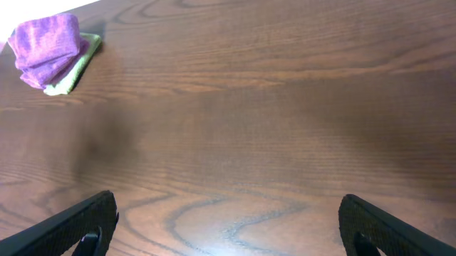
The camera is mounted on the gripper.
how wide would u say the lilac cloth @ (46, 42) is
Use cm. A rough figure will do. Around 16cm across.
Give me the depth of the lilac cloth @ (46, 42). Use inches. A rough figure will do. About 21in from the camera.
